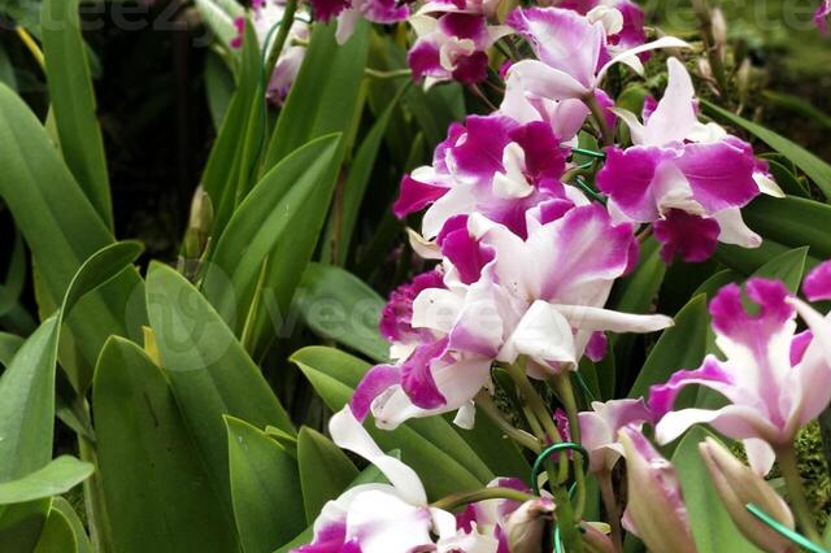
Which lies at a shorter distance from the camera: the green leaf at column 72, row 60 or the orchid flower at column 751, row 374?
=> the orchid flower
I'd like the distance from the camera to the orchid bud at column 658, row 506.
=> 77.6 cm
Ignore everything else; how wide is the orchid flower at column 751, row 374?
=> 7.1 cm
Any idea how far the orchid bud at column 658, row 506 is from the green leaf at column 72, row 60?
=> 54.4 cm
